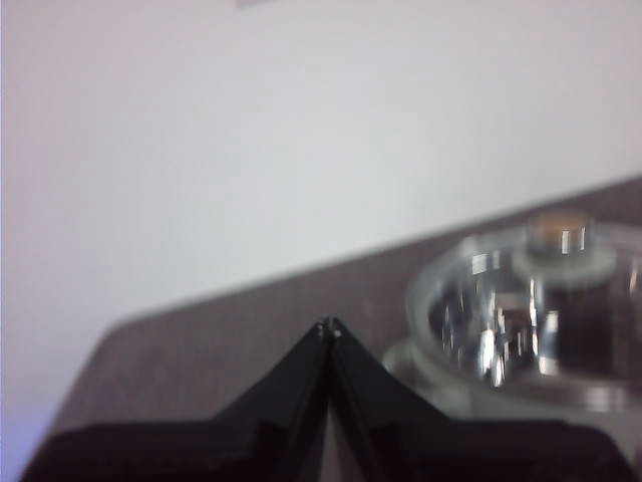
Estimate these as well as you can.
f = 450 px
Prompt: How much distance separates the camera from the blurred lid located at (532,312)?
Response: Close to 419 mm.

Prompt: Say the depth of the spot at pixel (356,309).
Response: The spot at pixel (356,309) sits about 668 mm away.

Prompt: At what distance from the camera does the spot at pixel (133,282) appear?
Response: 800 mm or so.

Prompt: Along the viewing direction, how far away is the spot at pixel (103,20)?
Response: Close to 656 mm.

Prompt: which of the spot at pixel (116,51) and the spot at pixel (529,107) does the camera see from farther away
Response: I think the spot at pixel (529,107).

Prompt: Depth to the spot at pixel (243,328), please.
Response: Depth: 699 mm.

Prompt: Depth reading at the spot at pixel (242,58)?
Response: About 701 mm.

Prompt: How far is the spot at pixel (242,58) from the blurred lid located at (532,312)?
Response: Approximately 549 mm.

